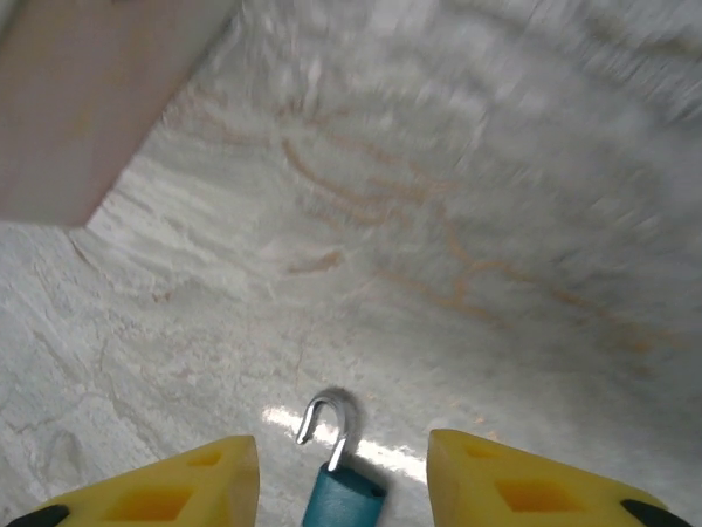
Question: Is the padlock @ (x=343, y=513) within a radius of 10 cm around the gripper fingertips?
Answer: yes

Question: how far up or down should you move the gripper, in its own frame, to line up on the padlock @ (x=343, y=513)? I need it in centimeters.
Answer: 6.4 cm down.

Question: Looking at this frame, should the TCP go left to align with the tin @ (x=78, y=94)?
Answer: yes

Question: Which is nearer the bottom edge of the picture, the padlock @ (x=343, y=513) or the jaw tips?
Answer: The padlock @ (x=343, y=513).

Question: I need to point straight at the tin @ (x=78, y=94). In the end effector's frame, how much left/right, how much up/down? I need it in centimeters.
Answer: 9.7 cm left; 6.3 cm up.

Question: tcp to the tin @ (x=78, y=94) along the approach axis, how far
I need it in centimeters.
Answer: 11.4 cm forward.

